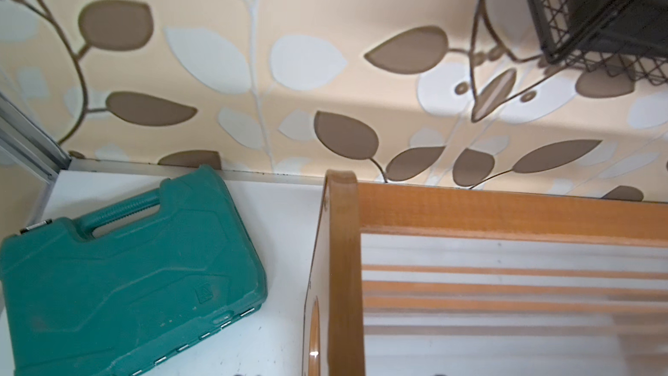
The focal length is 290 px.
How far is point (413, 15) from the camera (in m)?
0.270
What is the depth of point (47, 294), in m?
0.300
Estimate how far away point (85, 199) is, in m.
0.399
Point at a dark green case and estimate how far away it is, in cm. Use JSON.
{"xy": [114, 300], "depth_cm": 30.7}
